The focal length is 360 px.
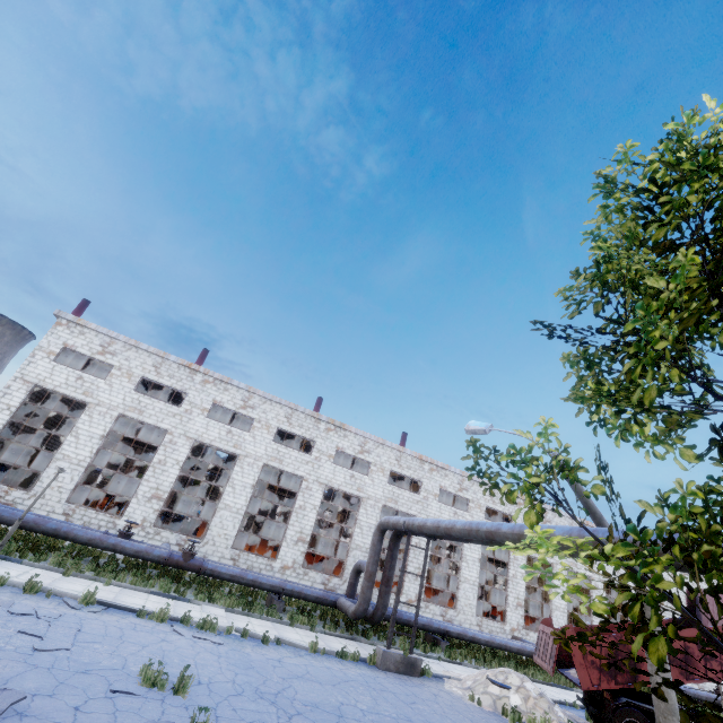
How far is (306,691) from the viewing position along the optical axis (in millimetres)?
9383

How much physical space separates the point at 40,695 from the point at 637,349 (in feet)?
33.5

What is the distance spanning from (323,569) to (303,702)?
1881cm

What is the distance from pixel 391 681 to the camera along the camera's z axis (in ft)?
40.2

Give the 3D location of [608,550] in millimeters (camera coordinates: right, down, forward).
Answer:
(2300, 1764, 3369)

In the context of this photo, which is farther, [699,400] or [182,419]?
[182,419]

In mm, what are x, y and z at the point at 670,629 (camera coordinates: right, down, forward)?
(2584, 2244, 3023)

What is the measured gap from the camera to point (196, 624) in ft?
39.1

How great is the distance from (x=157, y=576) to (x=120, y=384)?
11267 mm

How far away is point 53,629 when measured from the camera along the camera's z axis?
28.0ft

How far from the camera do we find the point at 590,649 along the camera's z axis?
1309 cm

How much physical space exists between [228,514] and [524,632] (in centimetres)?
2358

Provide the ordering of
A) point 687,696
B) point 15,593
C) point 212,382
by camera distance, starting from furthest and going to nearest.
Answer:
point 212,382 > point 15,593 > point 687,696

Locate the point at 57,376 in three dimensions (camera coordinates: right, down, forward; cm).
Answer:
(-1750, 88, 2078)

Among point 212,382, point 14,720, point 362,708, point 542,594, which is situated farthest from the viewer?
point 542,594

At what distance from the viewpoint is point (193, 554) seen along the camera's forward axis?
16.8 metres

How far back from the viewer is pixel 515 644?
21766 millimetres

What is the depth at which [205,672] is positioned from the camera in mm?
8742

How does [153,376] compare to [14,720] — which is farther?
[153,376]

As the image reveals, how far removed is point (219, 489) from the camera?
38344 millimetres

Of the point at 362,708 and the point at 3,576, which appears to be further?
the point at 3,576

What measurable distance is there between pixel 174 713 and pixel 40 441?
2706cm

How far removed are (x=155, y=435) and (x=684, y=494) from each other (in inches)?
1681
